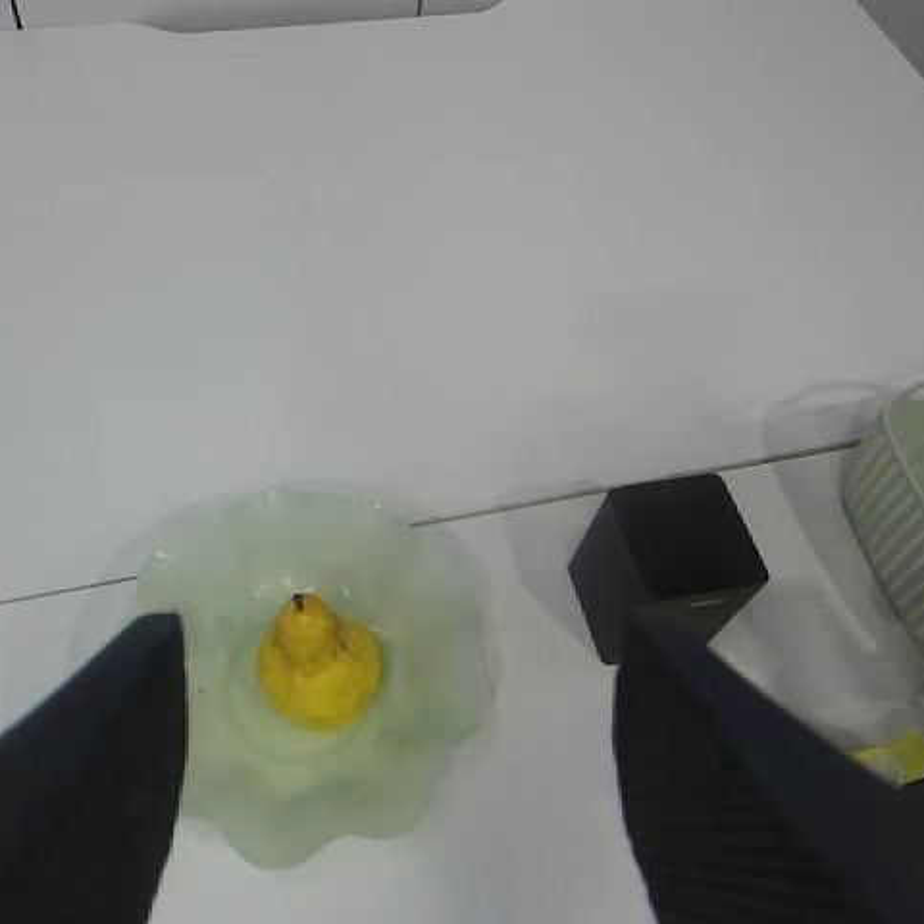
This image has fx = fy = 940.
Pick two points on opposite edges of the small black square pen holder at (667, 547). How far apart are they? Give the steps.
Actual size ≈ 12.0 cm
Edges: (574, 586), (752, 543)
Size in pixels = √((752 - 574)² + (586 - 543)²) = 183 px
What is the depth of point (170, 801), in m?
0.112
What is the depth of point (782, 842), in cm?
7.5
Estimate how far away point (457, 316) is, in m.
0.771
